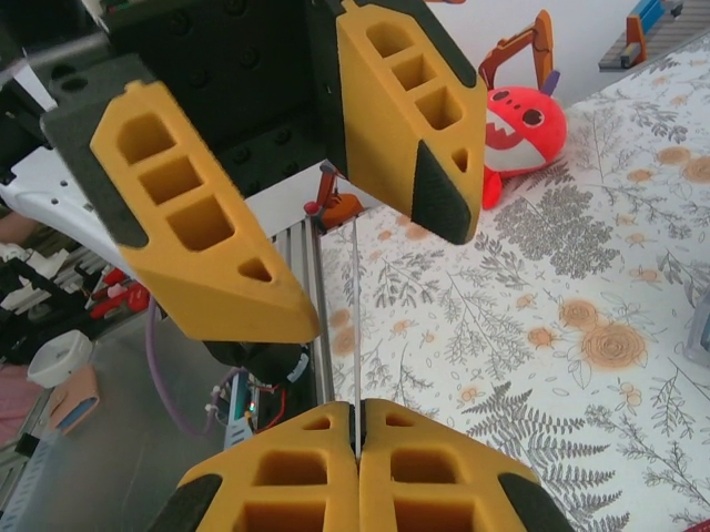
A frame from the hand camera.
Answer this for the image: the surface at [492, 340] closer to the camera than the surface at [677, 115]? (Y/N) Y
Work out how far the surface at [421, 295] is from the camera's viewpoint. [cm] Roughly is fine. 50 cm
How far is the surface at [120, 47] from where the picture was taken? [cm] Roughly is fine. 11 cm
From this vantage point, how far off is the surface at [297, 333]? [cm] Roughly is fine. 10 cm
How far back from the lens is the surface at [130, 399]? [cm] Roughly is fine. 63 cm
